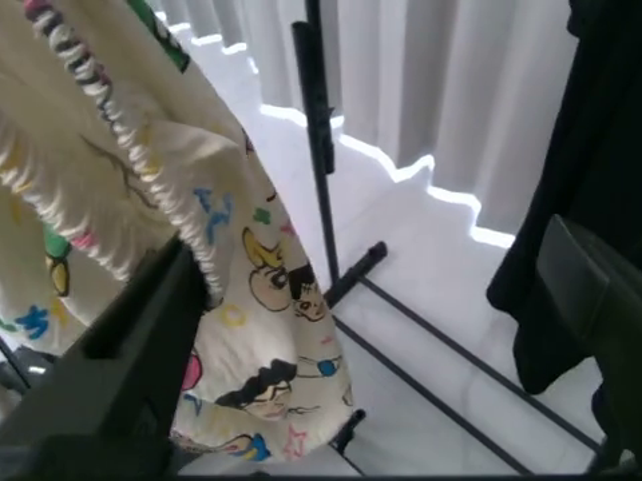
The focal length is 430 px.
[request] Which of these is closer to the viewer: point (x=423, y=311) or point (x=553, y=364)? Answer in a sentence.
[reply] That would be point (x=553, y=364).
[request] What is the depth value of point (x=478, y=274)? Answer in a sentence.
[reply] Point (x=478, y=274) sits about 112.8 cm away.
[request] For this image, is point (x=462, y=289) less than 60 cm away from the camera?
[reply] no
